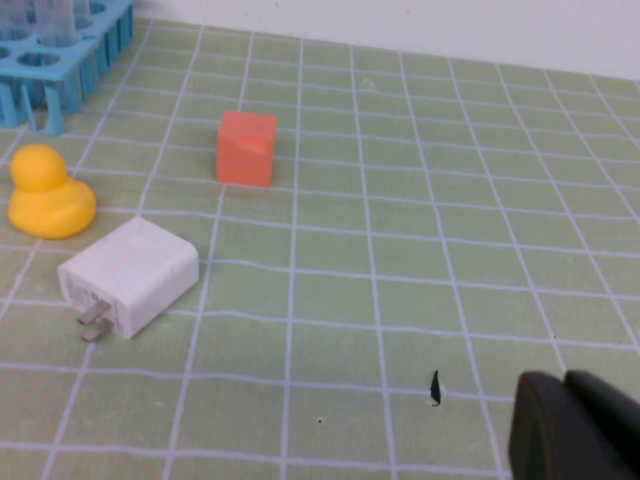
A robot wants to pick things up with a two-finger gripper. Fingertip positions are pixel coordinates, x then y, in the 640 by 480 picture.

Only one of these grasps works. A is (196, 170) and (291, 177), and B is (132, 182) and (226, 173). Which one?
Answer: A

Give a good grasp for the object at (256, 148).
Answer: [[204, 156], [287, 165]]

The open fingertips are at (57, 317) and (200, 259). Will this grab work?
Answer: Yes

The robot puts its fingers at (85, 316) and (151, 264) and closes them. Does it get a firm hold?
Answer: No

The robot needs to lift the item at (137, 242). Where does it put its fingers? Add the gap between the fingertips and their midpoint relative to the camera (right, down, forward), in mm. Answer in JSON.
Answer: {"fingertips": [[43, 295], [215, 289]], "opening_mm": 88, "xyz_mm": [-96, 24, 324]}

